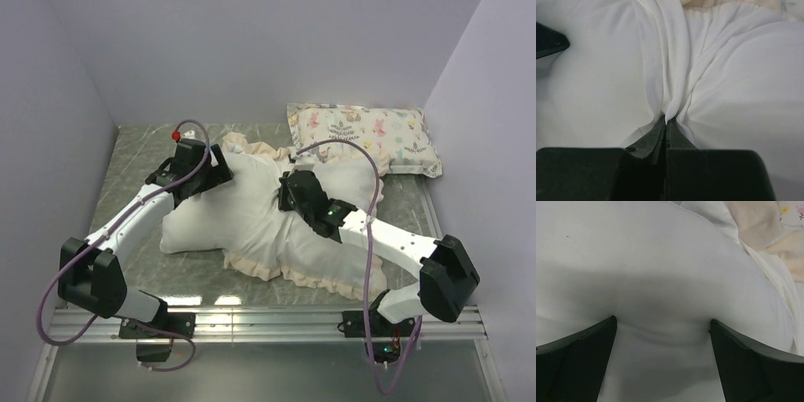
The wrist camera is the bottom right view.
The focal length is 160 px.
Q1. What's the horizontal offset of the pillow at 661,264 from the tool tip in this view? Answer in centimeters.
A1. Just about 0.1 cm to the left.

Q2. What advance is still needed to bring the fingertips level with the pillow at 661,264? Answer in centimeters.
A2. 3.2 cm more.

